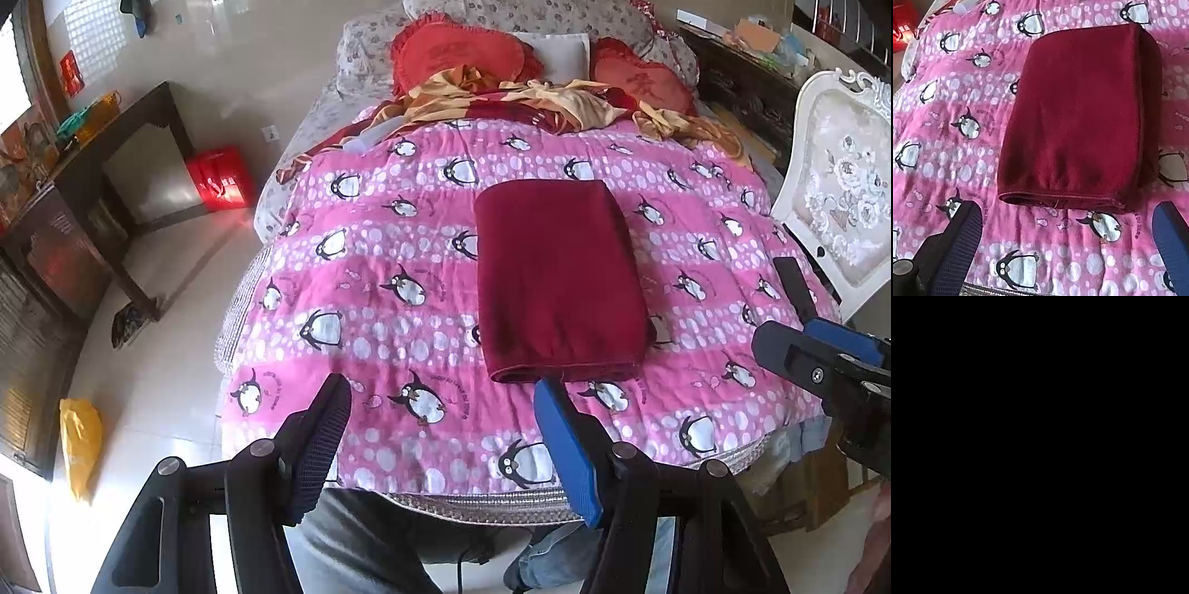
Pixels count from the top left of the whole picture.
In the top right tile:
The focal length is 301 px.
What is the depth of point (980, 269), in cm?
32.8
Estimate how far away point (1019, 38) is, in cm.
54.2
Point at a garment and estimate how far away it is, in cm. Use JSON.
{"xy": [1080, 125], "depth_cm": 37.6}
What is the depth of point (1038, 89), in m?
0.412
